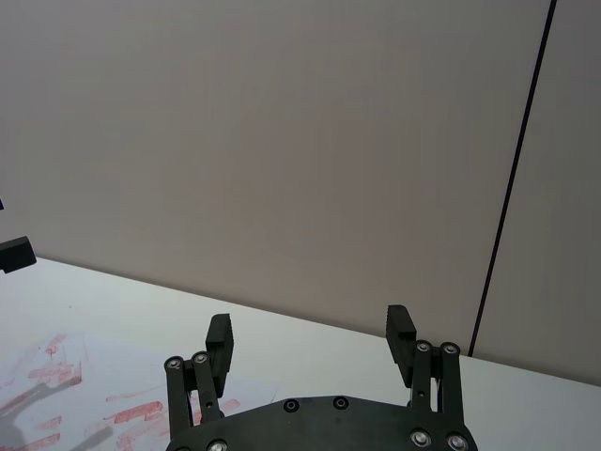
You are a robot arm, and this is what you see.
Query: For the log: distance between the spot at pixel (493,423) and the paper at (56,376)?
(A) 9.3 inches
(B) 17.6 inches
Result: (B)
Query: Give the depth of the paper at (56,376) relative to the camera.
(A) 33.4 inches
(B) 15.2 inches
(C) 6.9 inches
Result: (B)
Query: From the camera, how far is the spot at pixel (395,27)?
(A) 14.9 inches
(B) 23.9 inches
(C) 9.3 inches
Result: (A)
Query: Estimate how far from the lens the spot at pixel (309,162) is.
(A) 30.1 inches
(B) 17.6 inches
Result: (B)
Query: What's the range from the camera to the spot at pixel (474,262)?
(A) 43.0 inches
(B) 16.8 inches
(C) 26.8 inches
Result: (B)
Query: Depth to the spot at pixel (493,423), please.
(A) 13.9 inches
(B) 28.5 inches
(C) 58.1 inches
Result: (A)
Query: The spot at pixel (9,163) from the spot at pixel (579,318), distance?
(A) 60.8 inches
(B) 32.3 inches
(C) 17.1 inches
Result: (B)
